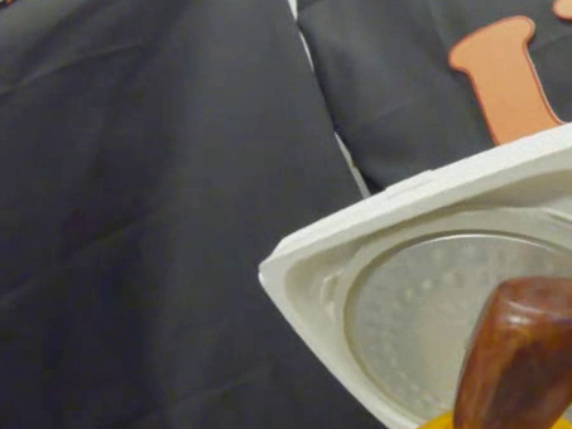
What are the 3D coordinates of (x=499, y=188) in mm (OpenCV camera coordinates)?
(81, -12, 139)

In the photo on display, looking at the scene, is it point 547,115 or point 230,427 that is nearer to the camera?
point 547,115

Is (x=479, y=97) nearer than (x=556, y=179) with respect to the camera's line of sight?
No

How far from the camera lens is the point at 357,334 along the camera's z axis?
8.76 inches

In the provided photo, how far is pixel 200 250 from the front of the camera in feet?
3.07

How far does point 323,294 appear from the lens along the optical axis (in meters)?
0.23

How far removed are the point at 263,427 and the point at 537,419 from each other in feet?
2.83

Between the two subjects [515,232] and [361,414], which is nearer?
[515,232]

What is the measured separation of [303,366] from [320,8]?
85.3 centimetres

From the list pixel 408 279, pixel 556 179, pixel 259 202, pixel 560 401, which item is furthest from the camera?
pixel 259 202

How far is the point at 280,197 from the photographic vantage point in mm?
861

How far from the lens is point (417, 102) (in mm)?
622

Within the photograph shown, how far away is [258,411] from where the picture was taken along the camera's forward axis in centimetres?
80.0

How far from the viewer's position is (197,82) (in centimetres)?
99.7

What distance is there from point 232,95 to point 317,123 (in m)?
0.28

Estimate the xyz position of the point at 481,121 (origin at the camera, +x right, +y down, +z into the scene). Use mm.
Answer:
(281, -165, 545)

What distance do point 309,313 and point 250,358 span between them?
68.6 centimetres

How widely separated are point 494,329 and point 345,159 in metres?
0.69

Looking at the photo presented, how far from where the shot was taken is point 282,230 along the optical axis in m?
0.88

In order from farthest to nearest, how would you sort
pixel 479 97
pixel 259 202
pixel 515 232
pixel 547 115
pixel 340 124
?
pixel 259 202
pixel 340 124
pixel 479 97
pixel 547 115
pixel 515 232

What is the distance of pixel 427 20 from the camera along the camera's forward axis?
0.58 meters

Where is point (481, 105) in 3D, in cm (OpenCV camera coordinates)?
(27.6, -19.3, 53.7)

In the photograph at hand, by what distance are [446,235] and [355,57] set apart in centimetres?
62.7
